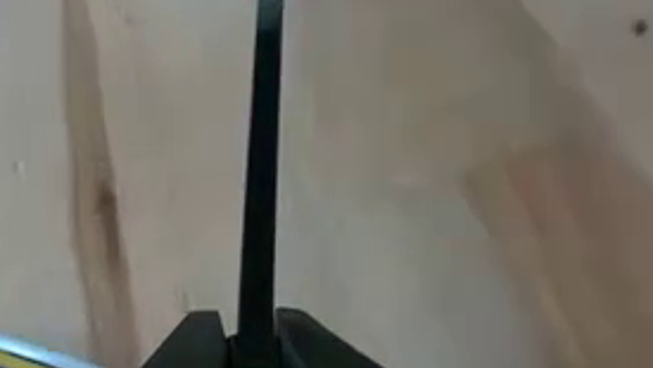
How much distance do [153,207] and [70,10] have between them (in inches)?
2.90

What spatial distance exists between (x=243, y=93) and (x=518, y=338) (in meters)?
0.08

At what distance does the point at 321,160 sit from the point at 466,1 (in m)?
0.05

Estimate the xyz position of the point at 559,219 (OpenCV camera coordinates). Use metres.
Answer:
(0.038, 0.006, 0.138)

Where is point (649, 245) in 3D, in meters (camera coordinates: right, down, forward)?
(0.049, 0.010, 0.133)

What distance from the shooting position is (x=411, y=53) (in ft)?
0.54

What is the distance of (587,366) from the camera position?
0.12m

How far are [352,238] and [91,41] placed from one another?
9.0 centimetres

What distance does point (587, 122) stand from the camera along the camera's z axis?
0.489 feet

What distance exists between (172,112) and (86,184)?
0.081 feet

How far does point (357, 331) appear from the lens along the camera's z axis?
131 mm

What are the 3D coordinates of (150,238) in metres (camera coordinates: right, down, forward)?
(-0.035, 0.011, 0.148)

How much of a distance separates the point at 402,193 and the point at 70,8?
0.11 metres

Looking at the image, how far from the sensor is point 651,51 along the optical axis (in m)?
0.16

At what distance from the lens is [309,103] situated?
16.3 centimetres

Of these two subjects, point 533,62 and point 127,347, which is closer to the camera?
point 127,347

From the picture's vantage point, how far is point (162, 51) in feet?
0.59

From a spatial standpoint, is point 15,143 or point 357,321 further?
point 15,143

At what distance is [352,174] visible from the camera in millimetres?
150

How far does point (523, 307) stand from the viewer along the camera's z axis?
13.0cm

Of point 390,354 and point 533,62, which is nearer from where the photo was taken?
point 390,354
